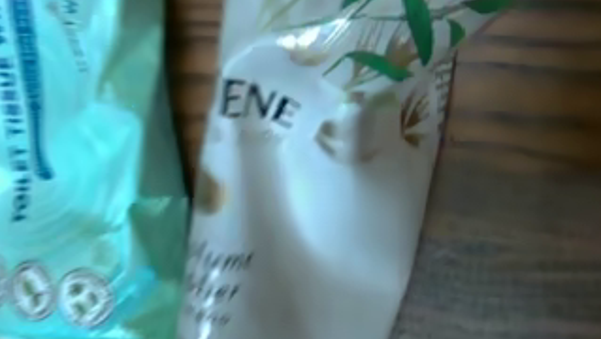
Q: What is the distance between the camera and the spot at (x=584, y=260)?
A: 0.134 m
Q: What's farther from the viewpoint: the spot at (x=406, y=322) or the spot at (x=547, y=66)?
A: the spot at (x=406, y=322)
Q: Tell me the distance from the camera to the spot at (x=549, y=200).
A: 0.132 m
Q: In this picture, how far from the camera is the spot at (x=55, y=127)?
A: 0.138 m
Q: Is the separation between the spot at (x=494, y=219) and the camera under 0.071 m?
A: no
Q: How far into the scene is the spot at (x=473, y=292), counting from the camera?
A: 0.144 m
